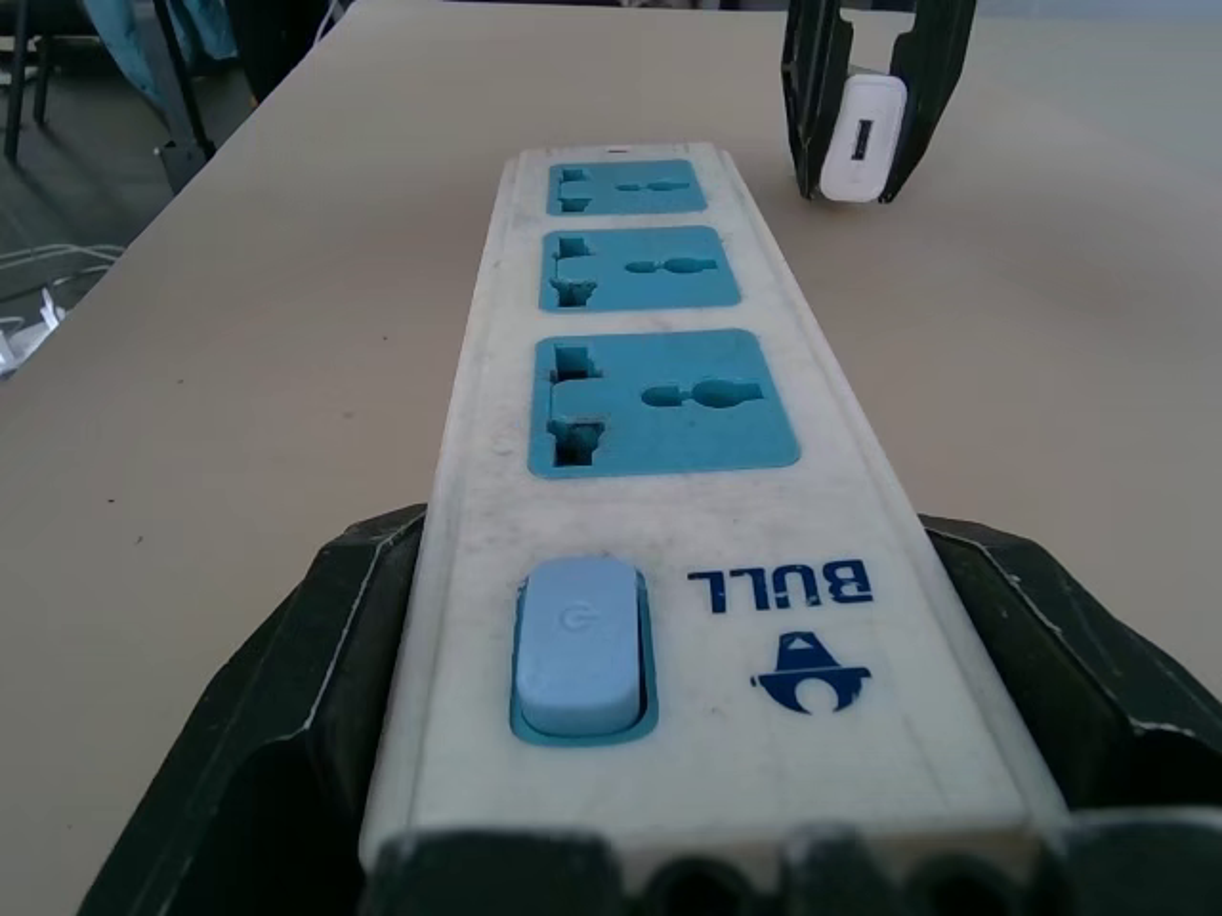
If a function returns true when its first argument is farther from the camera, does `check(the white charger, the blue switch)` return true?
yes
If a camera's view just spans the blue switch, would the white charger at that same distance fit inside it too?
no
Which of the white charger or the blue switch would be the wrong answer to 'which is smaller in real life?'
the white charger
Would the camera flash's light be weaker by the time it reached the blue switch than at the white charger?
no
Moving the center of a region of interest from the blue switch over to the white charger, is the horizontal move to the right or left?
right
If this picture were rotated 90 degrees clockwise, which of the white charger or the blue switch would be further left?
the blue switch
